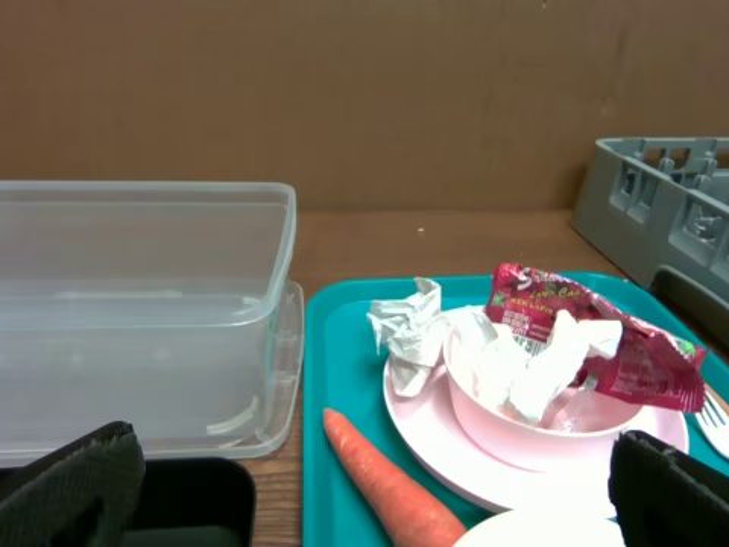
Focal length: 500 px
From the viewpoint of this photo, pixel column 292, row 23 is 0.514 m away.
From the lens, the small bowl at column 544, row 441 is about 0.245 m away.
In this photo, of pixel column 454, row 158 and pixel column 363, row 303, the more distant one is pixel column 454, row 158.
